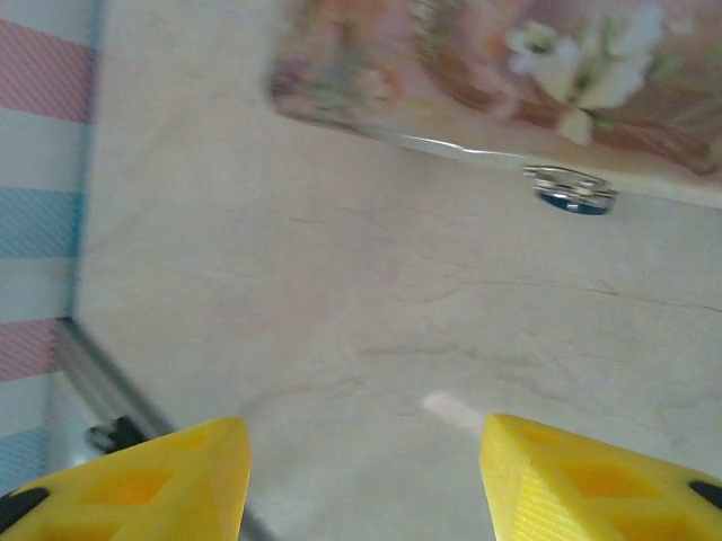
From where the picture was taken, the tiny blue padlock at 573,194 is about 0.138 m away.
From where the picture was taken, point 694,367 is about 0.168 m away.
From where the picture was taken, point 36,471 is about 0.646 m away.
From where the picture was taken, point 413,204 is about 0.241 m away.
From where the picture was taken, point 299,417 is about 0.305 m away.
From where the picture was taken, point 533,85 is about 0.119 m away.
